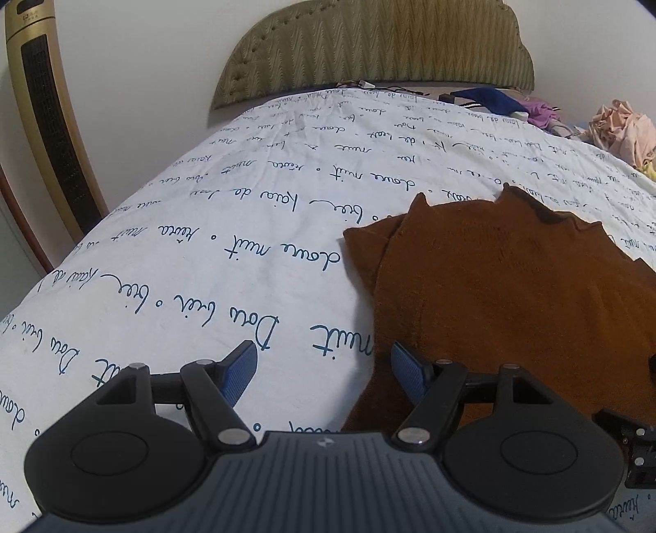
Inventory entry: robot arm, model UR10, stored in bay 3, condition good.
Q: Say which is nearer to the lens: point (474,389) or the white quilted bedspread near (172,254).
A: Point (474,389)
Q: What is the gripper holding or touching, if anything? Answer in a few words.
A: It doesn't appear to be holding anything.
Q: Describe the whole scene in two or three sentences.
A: A bed with a white sheet covered in blue handwriting-style words fills most of the view, with a brown piece of fabric lying on it. Behind it are a greenish-gold headboard and a pale wall, with a tall gold and black appliance on the left and some bunched-up cloth on the right. Dark gripper parts with blue pads are visible along the bottom edge.
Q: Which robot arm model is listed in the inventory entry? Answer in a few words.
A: UR10
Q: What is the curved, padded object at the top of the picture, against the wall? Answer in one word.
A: Headboard
